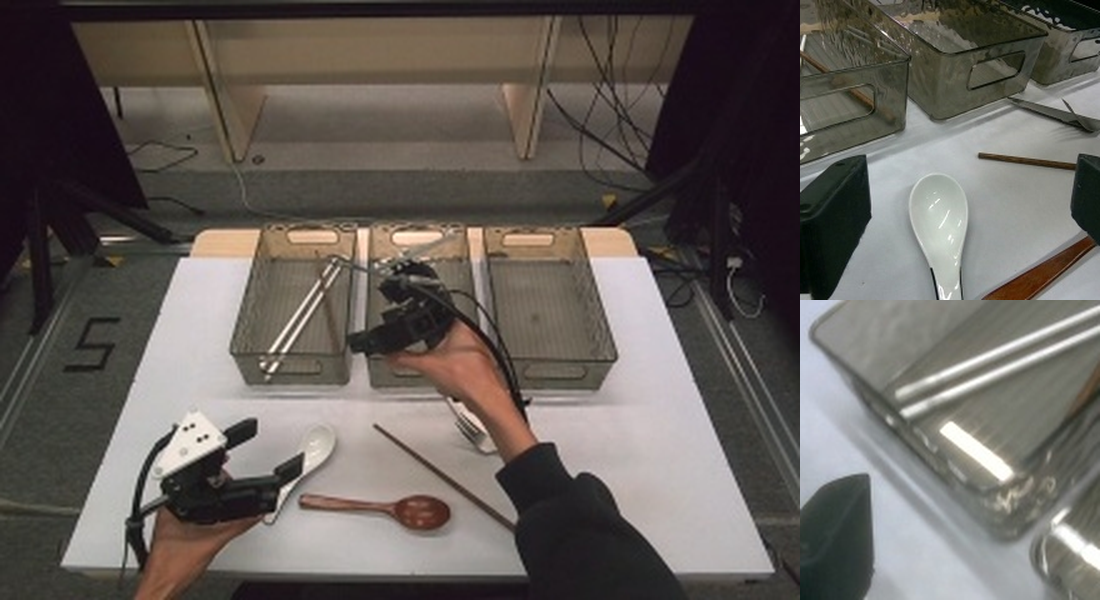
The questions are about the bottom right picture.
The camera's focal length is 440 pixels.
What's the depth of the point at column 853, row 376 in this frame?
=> Roughly 23.3 centimetres.
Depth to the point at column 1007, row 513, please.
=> Roughly 20.8 centimetres.
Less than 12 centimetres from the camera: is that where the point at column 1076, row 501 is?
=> No.
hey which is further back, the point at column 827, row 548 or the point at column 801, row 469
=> The point at column 801, row 469.
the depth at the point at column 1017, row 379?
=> Roughly 29.8 centimetres.
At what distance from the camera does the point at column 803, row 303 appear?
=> Roughly 39.2 centimetres.
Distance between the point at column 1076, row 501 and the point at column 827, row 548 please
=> Roughly 12.0 centimetres.
